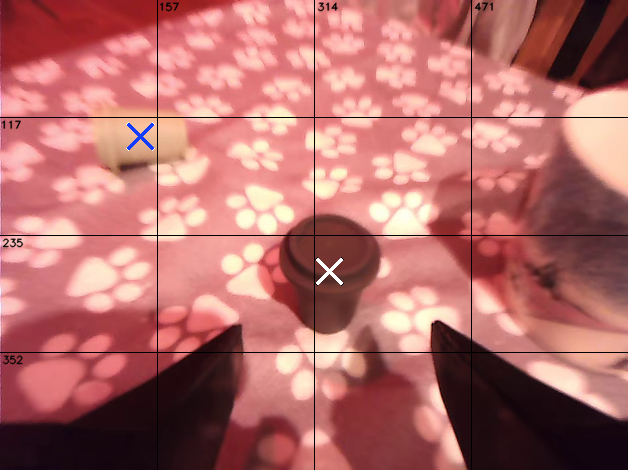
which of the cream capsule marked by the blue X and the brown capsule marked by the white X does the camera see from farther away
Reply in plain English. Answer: Looking at the cream capsule marked by the blue X and the brown capsule marked by the white X, the one further back is the cream capsule.
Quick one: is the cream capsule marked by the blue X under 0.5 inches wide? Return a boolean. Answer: false
